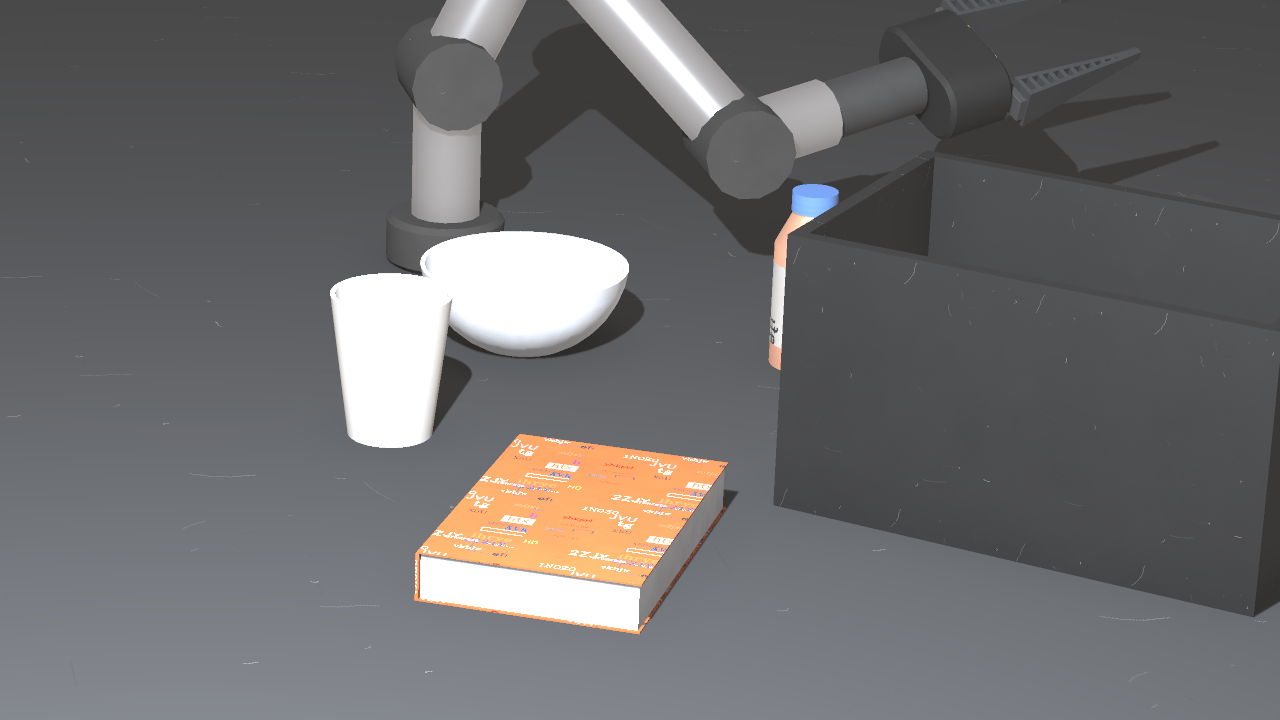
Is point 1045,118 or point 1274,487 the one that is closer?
point 1274,487

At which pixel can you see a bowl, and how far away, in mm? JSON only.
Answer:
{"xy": [527, 272], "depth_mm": 2496}

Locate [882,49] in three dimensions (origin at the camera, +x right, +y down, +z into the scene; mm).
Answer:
(171, -219, 2612)

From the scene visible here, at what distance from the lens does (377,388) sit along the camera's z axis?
2.247 meters

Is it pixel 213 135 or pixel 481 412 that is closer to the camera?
pixel 481 412

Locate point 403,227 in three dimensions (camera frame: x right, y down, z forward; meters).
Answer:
(-0.164, -0.092, 2.565)

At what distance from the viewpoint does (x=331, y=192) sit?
2738mm

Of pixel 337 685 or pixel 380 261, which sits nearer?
pixel 337 685

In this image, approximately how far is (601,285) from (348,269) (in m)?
0.207

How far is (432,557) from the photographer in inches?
80.47

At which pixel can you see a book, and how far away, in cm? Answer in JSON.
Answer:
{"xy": [572, 533], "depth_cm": 207.5}

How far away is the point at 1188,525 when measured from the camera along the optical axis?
2.076 m

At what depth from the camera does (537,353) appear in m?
2.414

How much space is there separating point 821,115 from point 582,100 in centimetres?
49.2

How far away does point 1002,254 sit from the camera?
2.296 meters

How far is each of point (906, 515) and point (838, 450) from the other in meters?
0.055

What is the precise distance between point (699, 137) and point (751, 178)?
0.149 feet

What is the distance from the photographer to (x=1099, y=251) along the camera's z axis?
226.4 cm

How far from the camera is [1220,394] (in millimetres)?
2043
